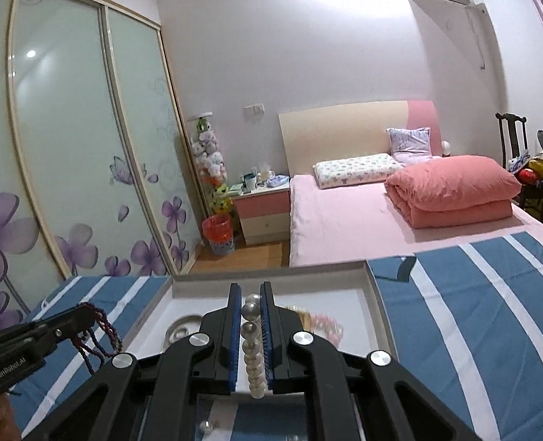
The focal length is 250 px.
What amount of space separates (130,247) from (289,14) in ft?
7.515

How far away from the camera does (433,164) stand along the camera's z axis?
3.596ft

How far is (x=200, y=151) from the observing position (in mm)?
2040

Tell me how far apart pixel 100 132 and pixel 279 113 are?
1.456m

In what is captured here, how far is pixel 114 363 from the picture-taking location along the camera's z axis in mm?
57

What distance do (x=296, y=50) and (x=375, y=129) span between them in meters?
0.971

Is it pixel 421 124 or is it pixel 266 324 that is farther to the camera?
pixel 421 124

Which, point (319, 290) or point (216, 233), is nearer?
point (319, 290)

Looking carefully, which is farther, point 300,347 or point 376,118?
point 376,118

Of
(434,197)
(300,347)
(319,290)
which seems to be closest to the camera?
(300,347)

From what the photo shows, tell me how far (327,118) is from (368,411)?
218.1 cm

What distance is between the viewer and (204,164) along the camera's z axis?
207.2cm

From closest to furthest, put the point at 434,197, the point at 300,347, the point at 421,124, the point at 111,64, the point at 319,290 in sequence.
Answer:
the point at 300,347 < the point at 319,290 < the point at 434,197 < the point at 111,64 < the point at 421,124

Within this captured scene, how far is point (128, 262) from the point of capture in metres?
1.293

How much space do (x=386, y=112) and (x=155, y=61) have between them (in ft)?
6.804

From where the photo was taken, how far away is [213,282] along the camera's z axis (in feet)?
1.304

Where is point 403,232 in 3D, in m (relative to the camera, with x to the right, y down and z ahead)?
(0.607, 0.052, 1.041)

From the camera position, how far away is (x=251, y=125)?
6.928 ft

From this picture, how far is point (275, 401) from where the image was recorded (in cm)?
19.3

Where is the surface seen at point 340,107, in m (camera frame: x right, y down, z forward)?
(0.602, -0.962, 1.932)

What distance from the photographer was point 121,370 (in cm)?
5.5

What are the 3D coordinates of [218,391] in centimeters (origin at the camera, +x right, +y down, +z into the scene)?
(-1.5, 5.4, 6.4)

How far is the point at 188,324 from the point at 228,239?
1.754m
